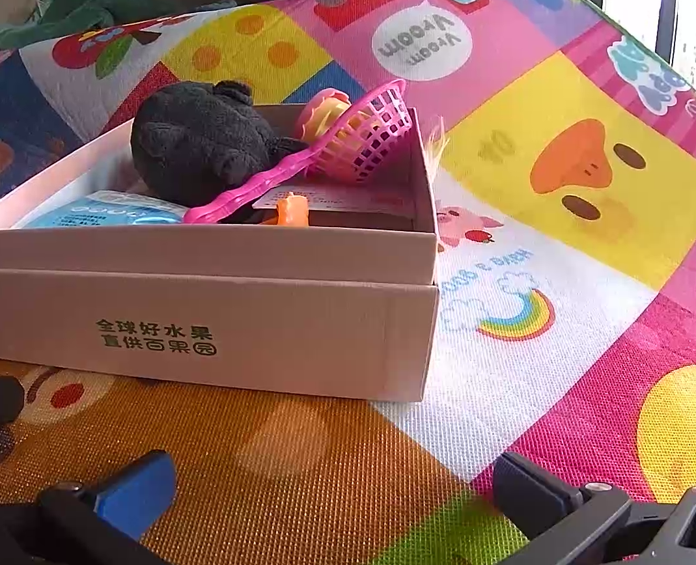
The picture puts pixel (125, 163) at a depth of 0.30m.
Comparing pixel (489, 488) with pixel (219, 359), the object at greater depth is pixel (219, 359).
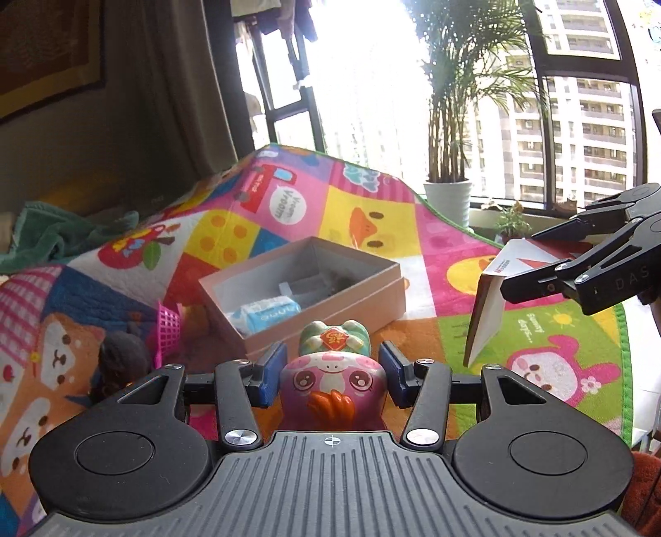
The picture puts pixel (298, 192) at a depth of 0.59m.
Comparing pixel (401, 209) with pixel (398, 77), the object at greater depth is pixel (398, 77).
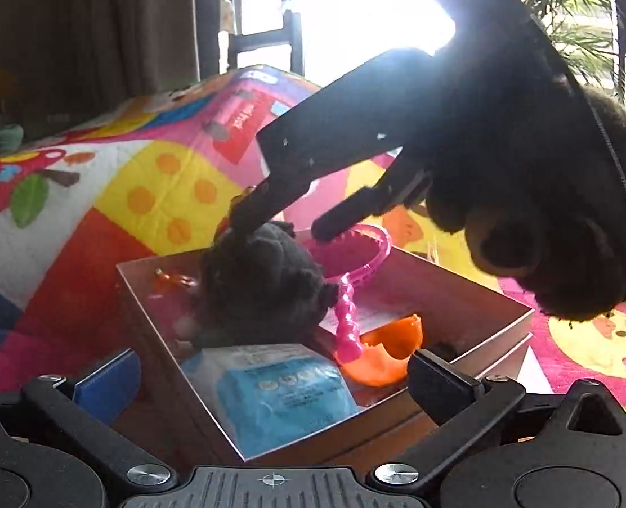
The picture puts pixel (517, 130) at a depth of 0.13m.
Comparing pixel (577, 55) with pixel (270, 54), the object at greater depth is pixel (270, 54).
